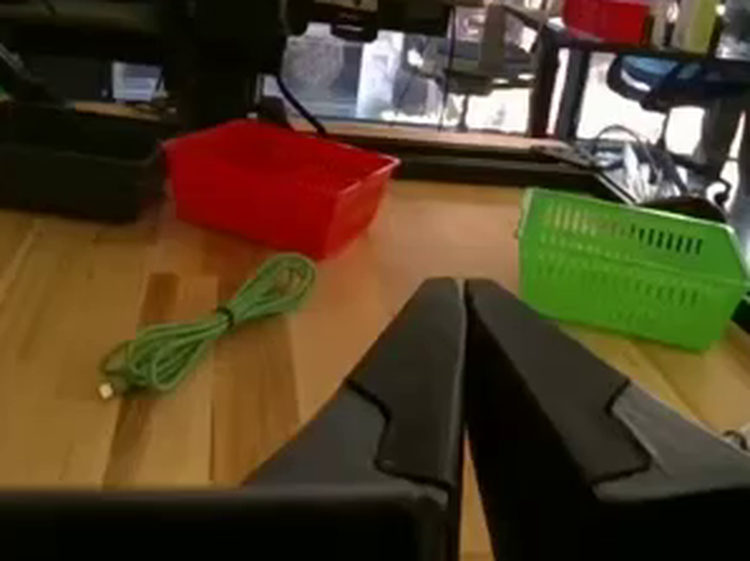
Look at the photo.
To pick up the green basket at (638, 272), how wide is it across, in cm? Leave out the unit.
14.2
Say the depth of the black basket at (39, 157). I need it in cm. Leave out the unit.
58.1
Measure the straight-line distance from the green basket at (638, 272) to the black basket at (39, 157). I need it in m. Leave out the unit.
0.421
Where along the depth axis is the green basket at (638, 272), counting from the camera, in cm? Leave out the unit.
52.1
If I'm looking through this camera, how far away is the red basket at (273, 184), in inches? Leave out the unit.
22.8
